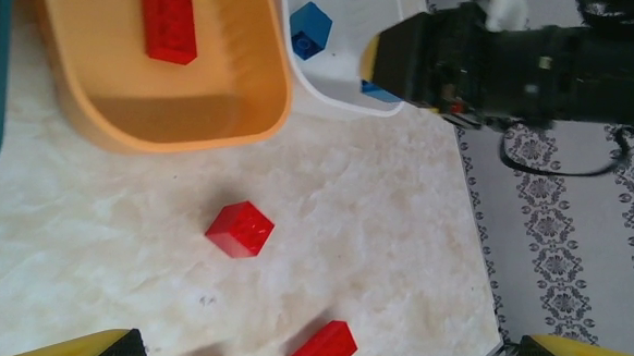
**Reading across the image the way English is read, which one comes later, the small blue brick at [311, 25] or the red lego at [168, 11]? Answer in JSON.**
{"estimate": "the small blue brick"}

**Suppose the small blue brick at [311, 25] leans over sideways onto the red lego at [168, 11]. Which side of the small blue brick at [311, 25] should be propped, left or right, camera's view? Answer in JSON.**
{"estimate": "left"}

